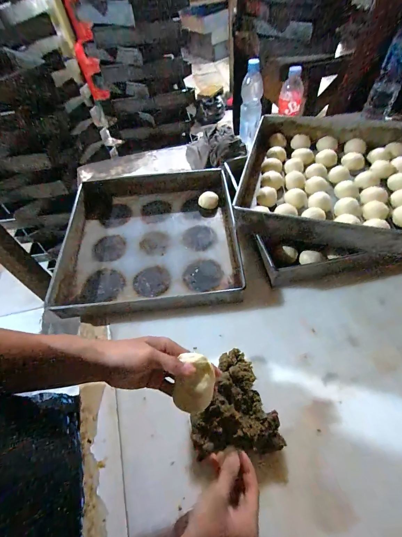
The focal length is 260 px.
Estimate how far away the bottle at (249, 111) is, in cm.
83.2
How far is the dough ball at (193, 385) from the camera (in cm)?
34.7
